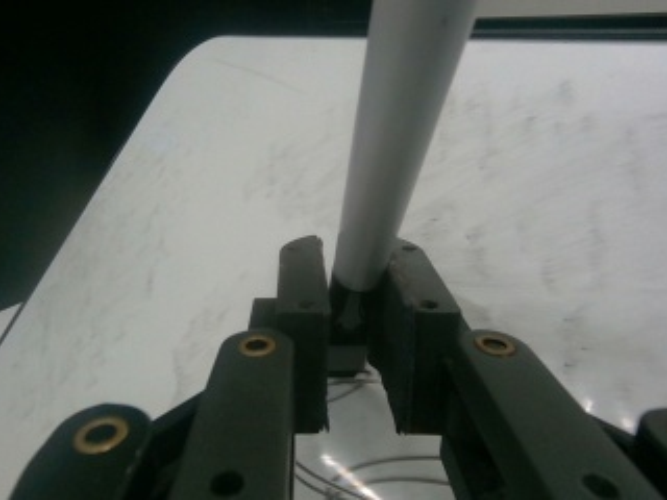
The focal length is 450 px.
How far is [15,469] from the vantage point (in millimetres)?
181

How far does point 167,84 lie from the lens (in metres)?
0.249

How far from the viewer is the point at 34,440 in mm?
183

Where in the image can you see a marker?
(399, 136)

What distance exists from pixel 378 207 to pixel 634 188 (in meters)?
0.069

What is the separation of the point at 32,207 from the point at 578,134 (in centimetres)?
35.6

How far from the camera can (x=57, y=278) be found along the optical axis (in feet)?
0.742

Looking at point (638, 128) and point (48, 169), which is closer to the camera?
point (638, 128)

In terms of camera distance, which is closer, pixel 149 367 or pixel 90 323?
pixel 149 367

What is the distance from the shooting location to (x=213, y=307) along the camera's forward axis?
0.160m

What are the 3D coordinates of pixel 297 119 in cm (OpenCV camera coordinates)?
(-1.5, -5.1, 17.8)

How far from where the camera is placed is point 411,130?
62mm

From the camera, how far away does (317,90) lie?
17.9cm

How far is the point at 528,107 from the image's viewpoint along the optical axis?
0.129 metres

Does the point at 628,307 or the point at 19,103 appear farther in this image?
the point at 19,103

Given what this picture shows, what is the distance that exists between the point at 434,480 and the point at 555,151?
86 millimetres

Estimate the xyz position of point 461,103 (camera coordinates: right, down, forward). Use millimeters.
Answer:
(39, -45, 141)

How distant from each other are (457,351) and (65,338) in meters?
0.194
